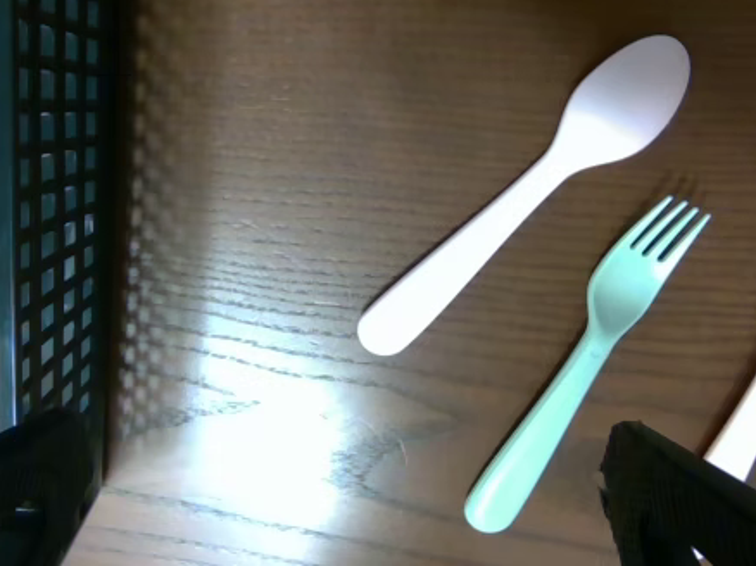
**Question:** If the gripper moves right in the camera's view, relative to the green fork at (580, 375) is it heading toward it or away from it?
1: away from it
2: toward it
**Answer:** 2: toward it

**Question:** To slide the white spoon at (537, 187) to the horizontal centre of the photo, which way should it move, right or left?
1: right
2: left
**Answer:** 2: left

